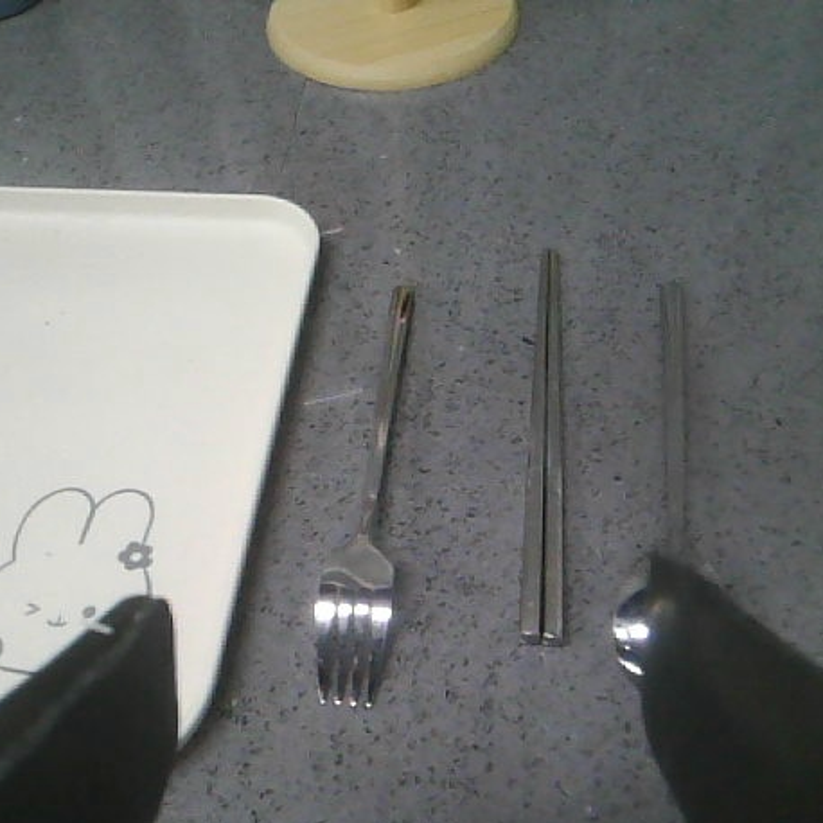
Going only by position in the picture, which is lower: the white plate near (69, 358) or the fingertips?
the fingertips
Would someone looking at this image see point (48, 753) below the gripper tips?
yes
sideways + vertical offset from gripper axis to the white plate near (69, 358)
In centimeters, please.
left 14.1 cm, then down 3.9 cm
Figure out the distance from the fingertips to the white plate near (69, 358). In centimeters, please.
29.4 cm
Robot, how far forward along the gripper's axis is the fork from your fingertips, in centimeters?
15.8 cm
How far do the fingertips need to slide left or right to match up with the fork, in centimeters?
left 1.8 cm
